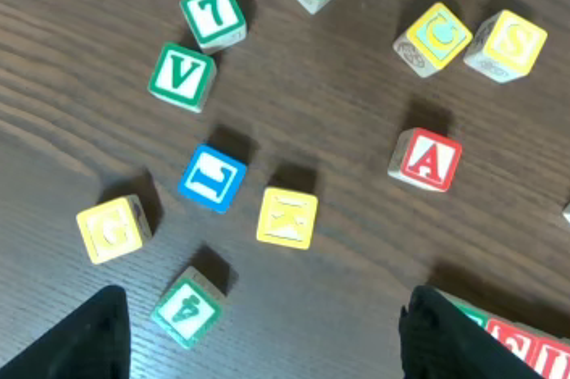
Left/right direction to push the yellow cube at pixel (288, 205) to the yellow-topped cube at pixel (436, 39): right.
The red-lettered wooden cube at pixel (425, 160) sits, compared with the yellow cube at pixel (288, 205), to the right in the photo.
Sliding the red-lettered wooden cube at pixel (425, 160) over to the yellow-topped cube at pixel (436, 39) would move it in the image in this vertical direction: up.
